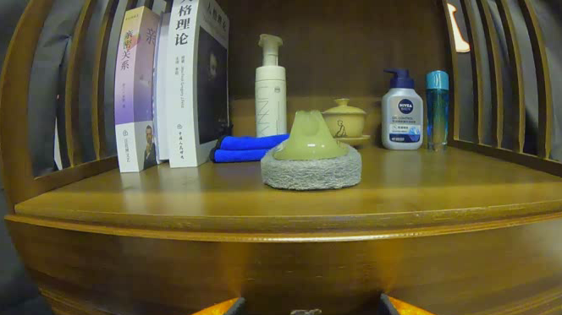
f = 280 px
Roughly how much farther back than the point at x=463, y=219 is the white pump bottle @ x=270, y=89 in cm?
Answer:
24.2 cm behind.
What's the z-distance of the lidded cup @ x=344, y=117 from the camera in cm?
Answer:
37.0 cm.
camera distance: the folded blue cloth @ x=245, y=144 less than the point at x=511, y=280? (Y/N)
Answer:
N
How far off is the white pump bottle @ x=270, y=89 from the folded blue cloth @ x=245, y=144 in cm?
Answer:
The distance is about 10.2 cm.
Does the point at x=399, y=246 sit beyond the 18 cm mark from the camera? (Y/N)
Answer:
N
I want to know how far the countertop @ x=309, y=203 is from the camera. Report lengths in cm.
Answer:
Around 15.2 cm.
Give me the direct distance from the lidded cup @ x=344, y=117 to the countertop @ x=309, y=203. Report lengths in cm.
Answer:
Looks like 24.7 cm.
